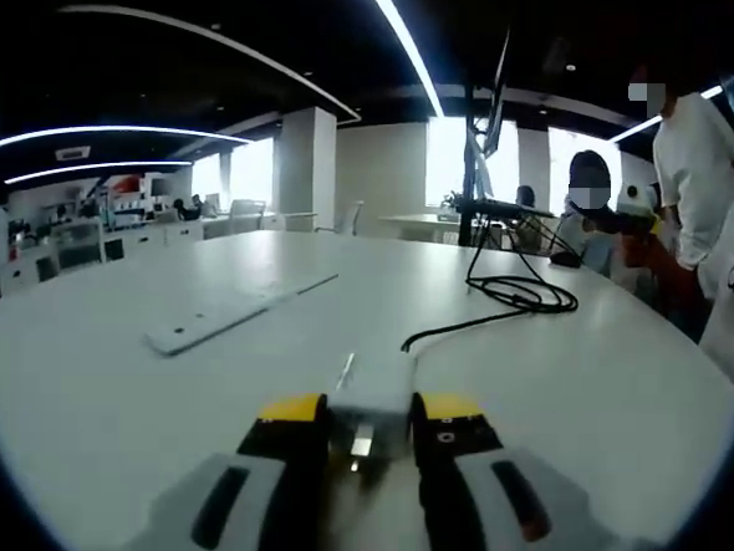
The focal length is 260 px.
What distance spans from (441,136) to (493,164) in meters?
1.117

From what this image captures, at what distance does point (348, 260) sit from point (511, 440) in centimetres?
43.3

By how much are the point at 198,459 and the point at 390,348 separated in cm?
15.9

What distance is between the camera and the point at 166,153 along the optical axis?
4.700 metres

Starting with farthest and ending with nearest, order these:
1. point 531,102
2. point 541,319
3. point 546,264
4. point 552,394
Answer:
point 531,102 > point 546,264 > point 541,319 > point 552,394

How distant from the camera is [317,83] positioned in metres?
3.025

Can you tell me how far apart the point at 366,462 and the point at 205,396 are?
106 millimetres

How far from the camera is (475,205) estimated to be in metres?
0.784

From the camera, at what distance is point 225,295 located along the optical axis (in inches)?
11.47

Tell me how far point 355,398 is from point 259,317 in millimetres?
181

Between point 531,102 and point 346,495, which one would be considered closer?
point 346,495

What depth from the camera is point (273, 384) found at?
5.93 inches

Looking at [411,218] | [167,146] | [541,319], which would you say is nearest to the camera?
[541,319]

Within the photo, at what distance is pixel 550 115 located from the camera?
10.810 ft

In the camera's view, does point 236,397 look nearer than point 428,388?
Yes

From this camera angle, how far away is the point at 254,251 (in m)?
0.569

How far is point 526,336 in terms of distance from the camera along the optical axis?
21.7 cm

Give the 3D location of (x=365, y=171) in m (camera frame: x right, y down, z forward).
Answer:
(-0.034, -2.124, 5.044)

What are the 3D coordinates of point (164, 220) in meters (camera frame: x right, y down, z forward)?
(-2.557, -0.685, 2.537)

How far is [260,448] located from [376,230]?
5239mm

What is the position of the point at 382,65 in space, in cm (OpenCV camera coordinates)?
(22.6, -287.9, 273.8)

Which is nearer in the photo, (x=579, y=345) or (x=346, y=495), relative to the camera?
(x=346, y=495)

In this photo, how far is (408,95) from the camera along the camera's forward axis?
11.924ft
